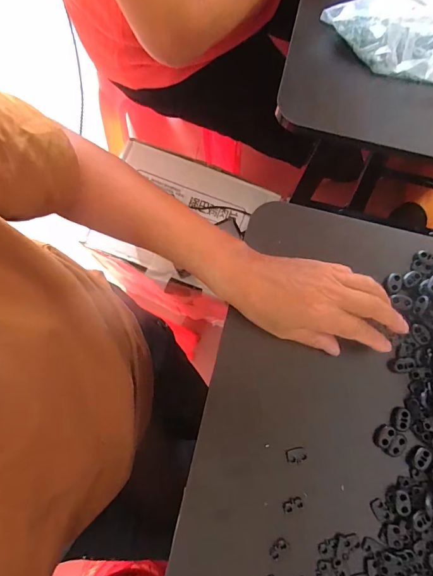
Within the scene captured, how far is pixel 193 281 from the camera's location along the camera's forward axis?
0.67 metres

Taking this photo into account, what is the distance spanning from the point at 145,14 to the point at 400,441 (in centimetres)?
53.7

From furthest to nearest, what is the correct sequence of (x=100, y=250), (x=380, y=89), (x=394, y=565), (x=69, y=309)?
1. (x=100, y=250)
2. (x=380, y=89)
3. (x=394, y=565)
4. (x=69, y=309)

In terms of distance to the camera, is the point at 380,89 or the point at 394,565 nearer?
the point at 394,565

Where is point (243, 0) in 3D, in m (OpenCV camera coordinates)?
(0.032, -0.351, 0.457)

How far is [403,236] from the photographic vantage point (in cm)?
38.3

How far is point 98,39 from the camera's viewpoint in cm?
60.3

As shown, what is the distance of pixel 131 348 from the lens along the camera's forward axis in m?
0.41

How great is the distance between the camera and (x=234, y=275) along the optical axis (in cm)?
32.4

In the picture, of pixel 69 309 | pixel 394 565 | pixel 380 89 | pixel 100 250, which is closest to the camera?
pixel 69 309

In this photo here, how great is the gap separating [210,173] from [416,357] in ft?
1.68

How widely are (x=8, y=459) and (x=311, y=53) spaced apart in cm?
50.2

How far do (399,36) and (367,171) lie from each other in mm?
197

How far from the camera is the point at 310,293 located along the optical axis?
12.25 inches

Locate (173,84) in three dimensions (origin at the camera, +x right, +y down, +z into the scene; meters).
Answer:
(-0.074, -0.348, 0.637)

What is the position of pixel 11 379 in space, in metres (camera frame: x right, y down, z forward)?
(-0.120, 0.054, 0.214)

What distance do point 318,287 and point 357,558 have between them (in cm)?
24.3

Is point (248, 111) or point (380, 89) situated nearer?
point (380, 89)

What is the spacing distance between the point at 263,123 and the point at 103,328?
1.817 feet

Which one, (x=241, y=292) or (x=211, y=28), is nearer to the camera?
(x=241, y=292)

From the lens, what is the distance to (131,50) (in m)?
0.59

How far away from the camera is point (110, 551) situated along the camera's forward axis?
1.442 feet

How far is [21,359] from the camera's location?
0.726 ft
